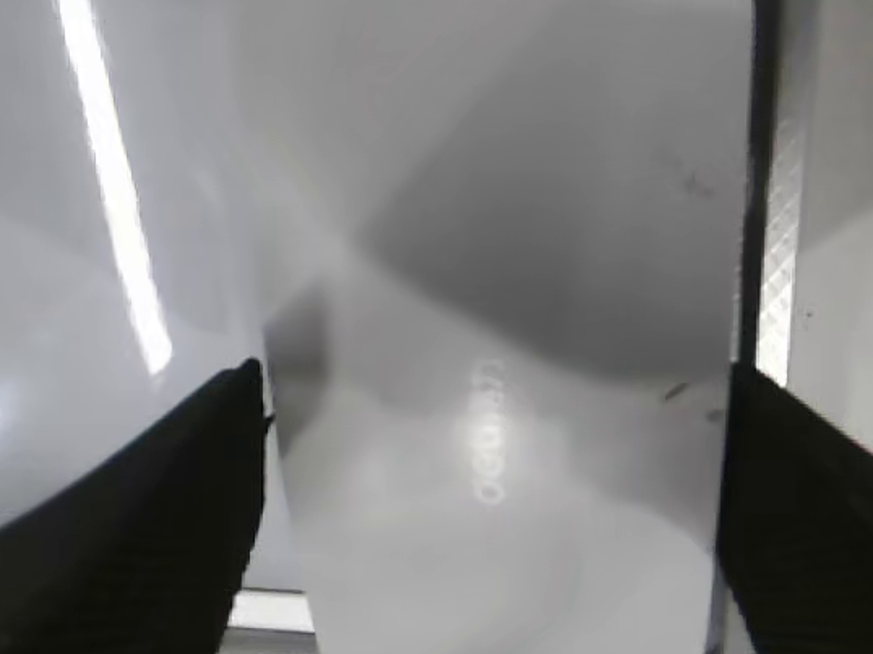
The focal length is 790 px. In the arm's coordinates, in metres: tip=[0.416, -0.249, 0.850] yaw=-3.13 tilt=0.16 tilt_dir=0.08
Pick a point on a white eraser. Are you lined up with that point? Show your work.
White eraser: pixel (500, 263)
Where the gripper would land: (479, 416)
Gap right in the image ≈ 0.004 m
Gap up in the image ≈ 0.032 m
Image right, in the arm's axes = (cos(yaw), sin(yaw)) = (cos(-3.13), sin(-3.13)) = (-1.000, -0.012)
Image up, in the arm's axes = (-sin(yaw), cos(yaw)) = (0.012, -1.000)
Move = gap right * image right + gap up * image up = 0.004 * (-1.000, -0.012) + 0.032 * (0.012, -1.000) = (-0.004, -0.032) m
Target = tip + move = (0.416, -0.249) + (-0.004, -0.032) = (0.412, -0.281) m
Length of the move = sqrt((-0.004)^2 + (-0.032)^2) = 0.032 m
Lined up (within 0.02 m)? 0.032 >= 0.02, so no
